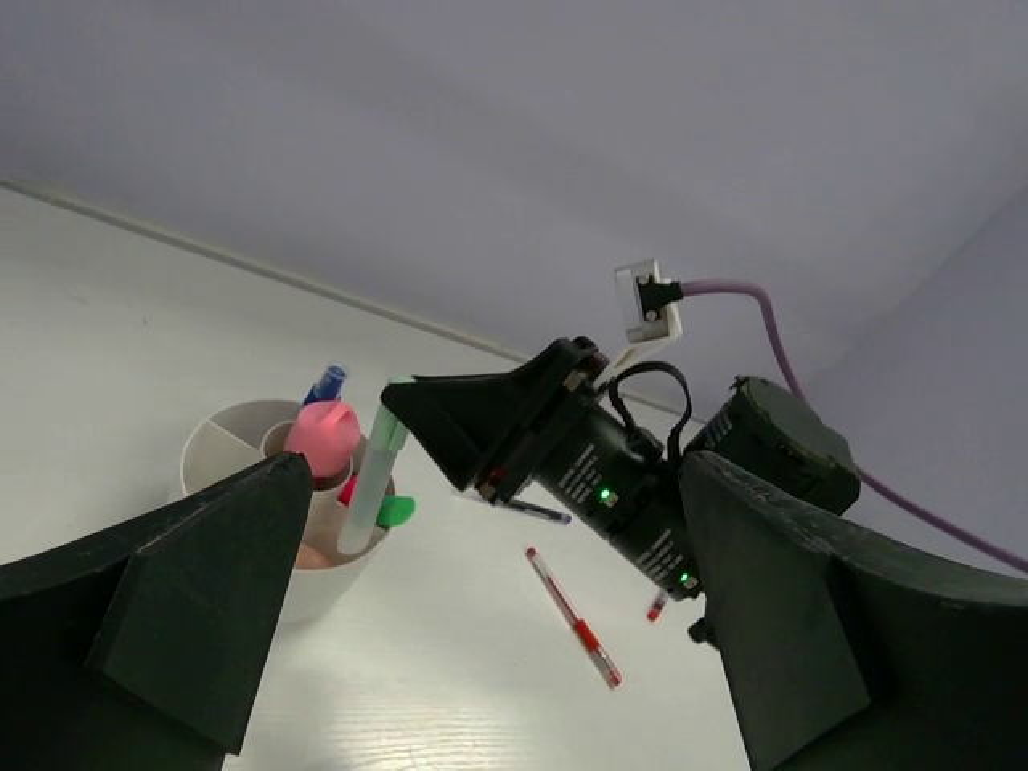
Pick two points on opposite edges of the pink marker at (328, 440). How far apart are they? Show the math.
True size ≈ 4.0 cm
Edges: (296, 422), (352, 453)
Size in the image = √((352 − 296)² + (453 − 422)²) = 64 px
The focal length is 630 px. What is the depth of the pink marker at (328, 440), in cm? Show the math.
Distance from the camera = focal length × true size / size in the image = 630 × 4.0 / 64 = 39.4 cm
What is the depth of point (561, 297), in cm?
87.9
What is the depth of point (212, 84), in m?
0.620
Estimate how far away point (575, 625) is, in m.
0.588
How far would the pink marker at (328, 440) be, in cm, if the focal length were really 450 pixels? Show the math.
Distance from the camera = focal length × true size / size in the image = 450 × 4.0 / 64 = 28.1 cm
